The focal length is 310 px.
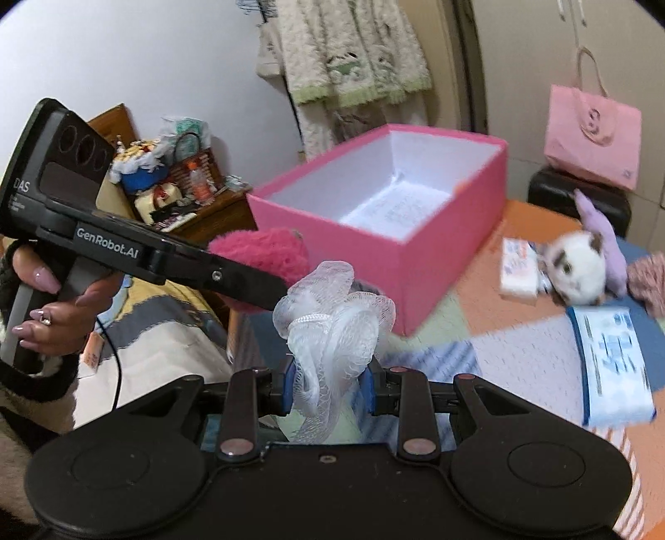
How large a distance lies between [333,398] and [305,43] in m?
1.015

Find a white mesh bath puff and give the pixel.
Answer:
[337,328]

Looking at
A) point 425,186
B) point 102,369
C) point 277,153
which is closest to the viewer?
point 425,186

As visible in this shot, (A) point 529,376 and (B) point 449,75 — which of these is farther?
(B) point 449,75

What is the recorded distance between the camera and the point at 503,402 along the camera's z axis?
0.073 m

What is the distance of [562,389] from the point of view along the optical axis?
0.196 m

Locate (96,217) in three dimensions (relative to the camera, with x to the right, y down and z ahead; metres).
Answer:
(-0.100, -0.031, 0.105)

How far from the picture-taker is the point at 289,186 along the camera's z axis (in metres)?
0.368

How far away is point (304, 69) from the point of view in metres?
0.789

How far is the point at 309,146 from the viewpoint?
3.347 ft

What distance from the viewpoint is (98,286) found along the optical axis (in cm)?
15.5

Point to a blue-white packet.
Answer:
[615, 366]

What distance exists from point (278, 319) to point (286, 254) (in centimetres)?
3.8

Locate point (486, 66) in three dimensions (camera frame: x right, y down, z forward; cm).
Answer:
(54.0, -75.3, 74.8)

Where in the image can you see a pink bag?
(590, 133)

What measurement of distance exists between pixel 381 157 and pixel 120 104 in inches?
47.39

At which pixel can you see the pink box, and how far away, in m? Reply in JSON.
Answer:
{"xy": [437, 266], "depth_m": 0.265}

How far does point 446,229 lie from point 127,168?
1.152 meters

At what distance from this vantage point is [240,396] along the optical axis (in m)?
0.080

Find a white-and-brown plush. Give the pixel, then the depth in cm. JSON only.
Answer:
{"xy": [578, 270], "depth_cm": 22.0}

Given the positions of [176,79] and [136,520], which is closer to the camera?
[136,520]

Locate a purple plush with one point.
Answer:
(606, 235)

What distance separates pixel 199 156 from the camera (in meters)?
1.177
